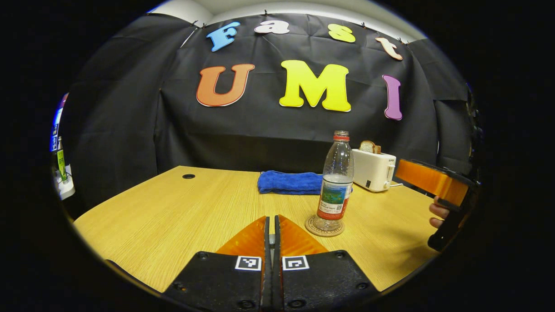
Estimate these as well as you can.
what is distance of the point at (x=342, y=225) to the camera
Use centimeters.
roughly 25.1 cm
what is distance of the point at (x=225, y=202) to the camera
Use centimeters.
roughly 33.1 cm
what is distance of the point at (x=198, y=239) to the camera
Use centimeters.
roughly 17.9 cm
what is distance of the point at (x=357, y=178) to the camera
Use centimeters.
roughly 49.6 cm
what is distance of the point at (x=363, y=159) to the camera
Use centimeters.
roughly 47.4 cm
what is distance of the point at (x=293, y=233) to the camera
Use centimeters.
roughly 11.4 cm
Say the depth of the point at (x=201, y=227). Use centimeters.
roughly 21.4 cm
